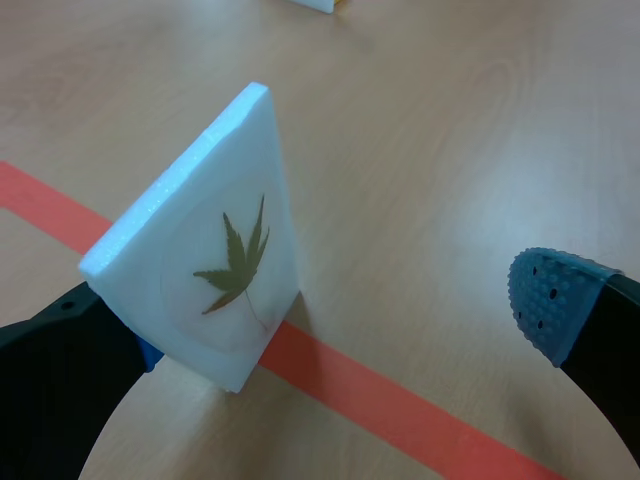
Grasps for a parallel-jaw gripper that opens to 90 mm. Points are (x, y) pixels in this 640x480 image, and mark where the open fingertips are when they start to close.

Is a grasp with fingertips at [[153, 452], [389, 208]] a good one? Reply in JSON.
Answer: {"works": false, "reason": "misses"}

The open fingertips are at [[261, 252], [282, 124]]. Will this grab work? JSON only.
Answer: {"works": false, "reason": "slips"}

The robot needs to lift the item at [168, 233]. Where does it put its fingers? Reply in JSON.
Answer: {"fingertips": [[91, 318], [324, 192]]}

